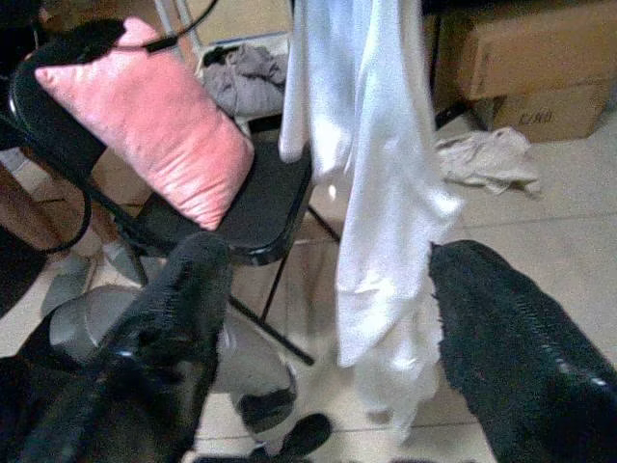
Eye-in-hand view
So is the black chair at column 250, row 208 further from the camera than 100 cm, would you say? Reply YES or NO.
NO
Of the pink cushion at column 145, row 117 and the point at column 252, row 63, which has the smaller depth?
pink cushion at column 145, row 117
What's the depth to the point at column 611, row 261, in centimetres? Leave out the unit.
98.0
